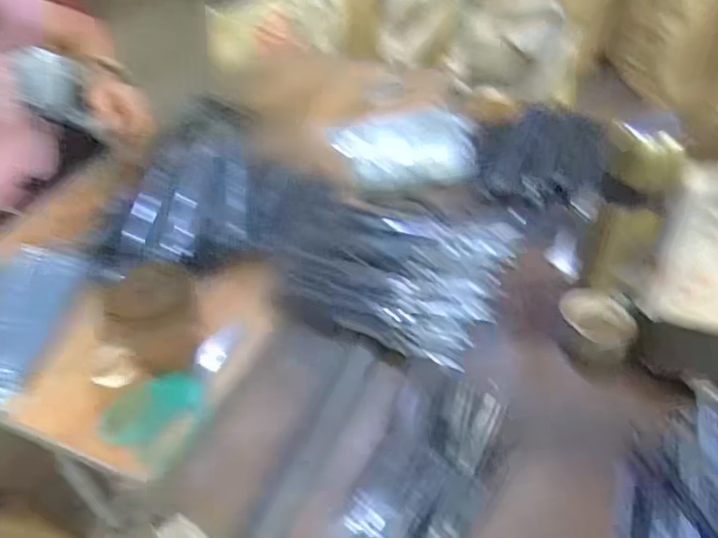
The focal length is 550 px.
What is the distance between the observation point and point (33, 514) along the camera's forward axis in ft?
3.054

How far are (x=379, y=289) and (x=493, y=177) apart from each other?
0.278m

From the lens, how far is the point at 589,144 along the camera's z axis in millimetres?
791

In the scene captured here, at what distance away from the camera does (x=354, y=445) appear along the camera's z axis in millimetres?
507

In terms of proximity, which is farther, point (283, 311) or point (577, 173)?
point (577, 173)

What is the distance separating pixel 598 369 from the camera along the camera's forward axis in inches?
22.13

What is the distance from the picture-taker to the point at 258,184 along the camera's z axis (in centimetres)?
78.8

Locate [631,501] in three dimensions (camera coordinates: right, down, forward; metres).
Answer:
(0.226, 0.193, 0.450)

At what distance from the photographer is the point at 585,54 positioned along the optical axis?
8.267 ft

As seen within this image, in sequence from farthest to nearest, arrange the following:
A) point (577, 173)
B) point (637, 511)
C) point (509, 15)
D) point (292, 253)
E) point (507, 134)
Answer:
point (509, 15) → point (507, 134) → point (577, 173) → point (292, 253) → point (637, 511)

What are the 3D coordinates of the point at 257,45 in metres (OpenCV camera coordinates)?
(-0.277, -0.611, 1.526)

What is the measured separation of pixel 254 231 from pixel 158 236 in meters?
0.129

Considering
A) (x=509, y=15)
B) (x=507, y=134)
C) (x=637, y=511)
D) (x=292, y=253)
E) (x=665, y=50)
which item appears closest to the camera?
(x=637, y=511)

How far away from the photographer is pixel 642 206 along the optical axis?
504mm

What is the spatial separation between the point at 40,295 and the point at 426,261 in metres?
0.476

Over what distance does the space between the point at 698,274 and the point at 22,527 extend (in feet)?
3.476

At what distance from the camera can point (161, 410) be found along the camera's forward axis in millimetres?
574

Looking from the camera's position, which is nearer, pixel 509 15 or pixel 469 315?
pixel 469 315

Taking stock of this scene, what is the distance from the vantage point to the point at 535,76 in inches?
51.60

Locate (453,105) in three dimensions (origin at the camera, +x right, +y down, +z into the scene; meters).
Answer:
(0.176, -0.304, 1.020)

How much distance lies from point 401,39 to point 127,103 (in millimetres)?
743

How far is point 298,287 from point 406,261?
13.1 cm

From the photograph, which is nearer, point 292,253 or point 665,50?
point 292,253
